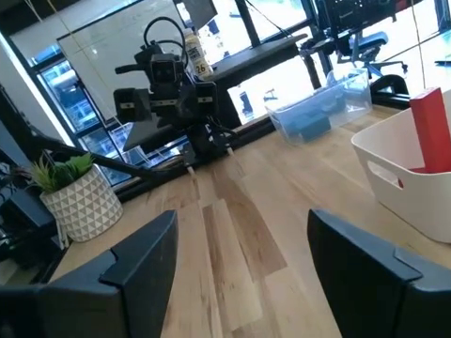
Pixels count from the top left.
Is the red block at pixel 427,104 on the left or right of the gripper as seen in the photo?
1) right 2) left
1) right

Find the depth of the red block at pixel 427,104.
1) 6.9in 2) 12.1in
2) 12.1in

